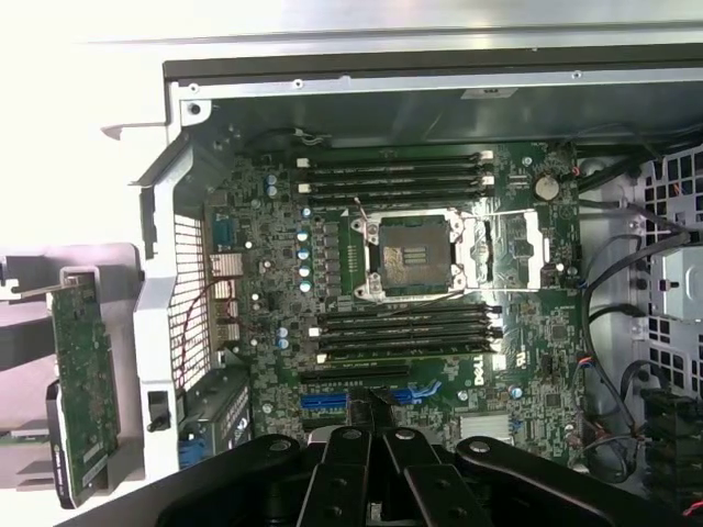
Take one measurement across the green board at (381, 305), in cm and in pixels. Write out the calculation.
Real size ≈ 28.6 cm
Edge pixels: (237, 308), (578, 302)
Size in pixels = √((578 - 237)² + (308 - 302)²) = 341 px
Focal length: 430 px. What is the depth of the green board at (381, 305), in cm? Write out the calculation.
Distance = focal length · real size / size in pixels = 430 · 28.6 / 341 = 36.1 cm
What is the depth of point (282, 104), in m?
0.225
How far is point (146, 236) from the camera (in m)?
0.221
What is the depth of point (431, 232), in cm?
35.7
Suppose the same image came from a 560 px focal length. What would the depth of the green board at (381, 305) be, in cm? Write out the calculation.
Distance = focal length · real size / size in pixels = 560 · 28.6 / 341 = 47.0 cm
